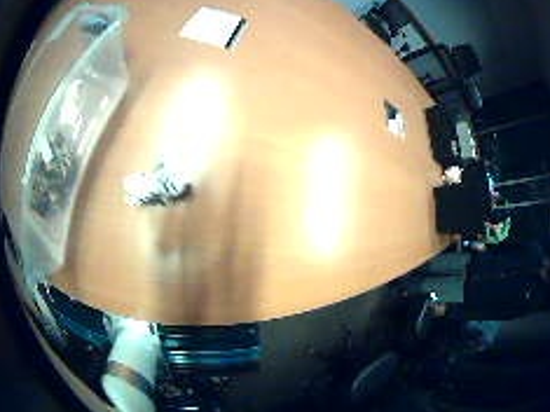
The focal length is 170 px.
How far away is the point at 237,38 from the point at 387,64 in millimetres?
906

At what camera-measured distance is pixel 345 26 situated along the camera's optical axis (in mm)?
554

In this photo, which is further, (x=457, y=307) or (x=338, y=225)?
(x=457, y=307)

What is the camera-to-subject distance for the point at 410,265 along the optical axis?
61.2cm

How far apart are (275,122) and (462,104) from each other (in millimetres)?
3643

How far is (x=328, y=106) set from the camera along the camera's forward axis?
467 mm

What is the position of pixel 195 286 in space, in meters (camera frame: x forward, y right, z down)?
(0.319, -0.158, 0.155)

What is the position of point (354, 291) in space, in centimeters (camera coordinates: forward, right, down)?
(47.0, 22.6, 26.7)

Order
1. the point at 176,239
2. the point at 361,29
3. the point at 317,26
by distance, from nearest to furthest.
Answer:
the point at 176,239 → the point at 317,26 → the point at 361,29

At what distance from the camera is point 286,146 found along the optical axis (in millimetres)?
407

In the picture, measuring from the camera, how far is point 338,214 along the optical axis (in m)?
0.458

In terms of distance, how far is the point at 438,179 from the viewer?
825mm

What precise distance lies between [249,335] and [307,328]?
3.977 ft

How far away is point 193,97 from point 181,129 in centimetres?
8.0

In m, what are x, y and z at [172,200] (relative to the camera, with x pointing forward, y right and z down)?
(0.313, -0.193, -0.007)

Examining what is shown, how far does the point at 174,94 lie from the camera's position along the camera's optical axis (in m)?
0.310

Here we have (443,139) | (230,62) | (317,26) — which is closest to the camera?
(230,62)

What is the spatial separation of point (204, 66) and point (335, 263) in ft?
1.956

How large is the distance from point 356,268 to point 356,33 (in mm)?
1130

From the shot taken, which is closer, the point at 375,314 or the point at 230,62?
the point at 230,62

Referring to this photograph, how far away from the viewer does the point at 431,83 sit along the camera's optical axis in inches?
57.11

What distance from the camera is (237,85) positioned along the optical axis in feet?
1.190

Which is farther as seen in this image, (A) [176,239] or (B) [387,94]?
(B) [387,94]
